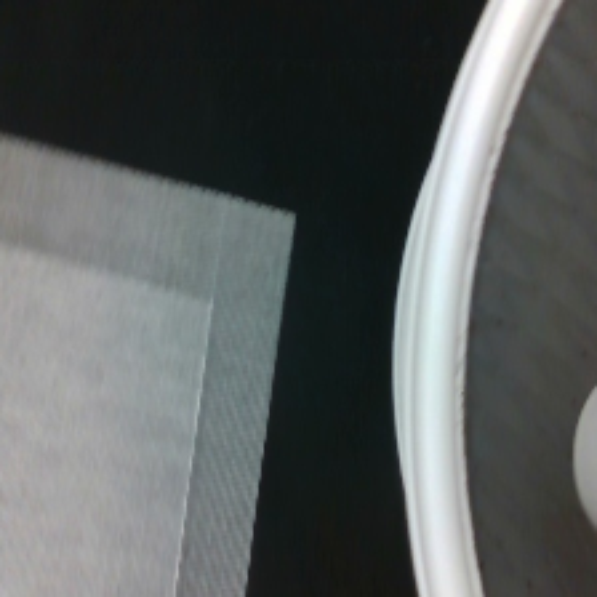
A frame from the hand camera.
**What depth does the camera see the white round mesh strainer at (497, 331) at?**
around 207 mm

